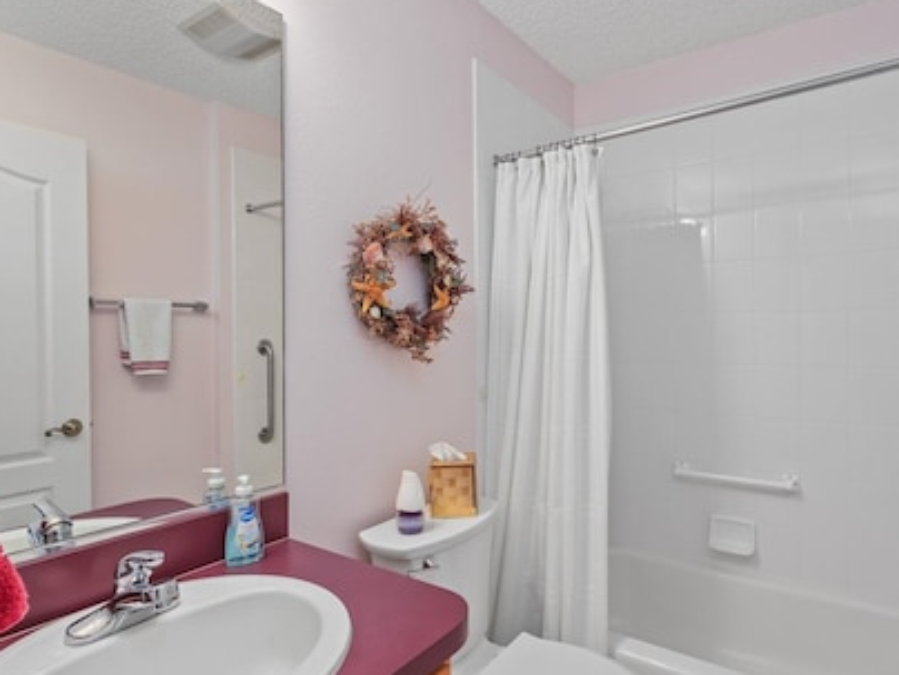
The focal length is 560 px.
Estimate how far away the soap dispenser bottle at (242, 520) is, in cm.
109.6
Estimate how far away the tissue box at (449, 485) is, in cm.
154.9
